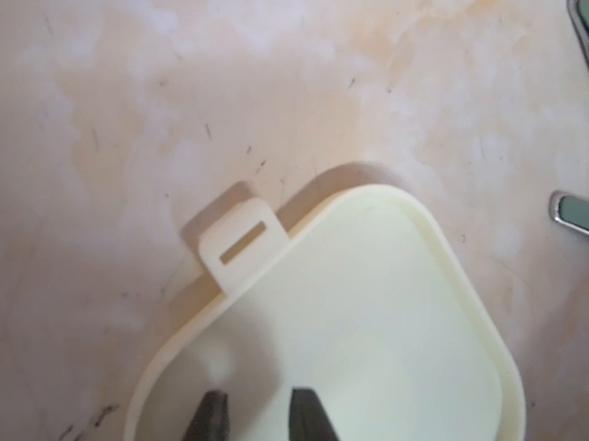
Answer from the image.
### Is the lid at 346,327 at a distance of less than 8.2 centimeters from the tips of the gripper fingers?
Yes.

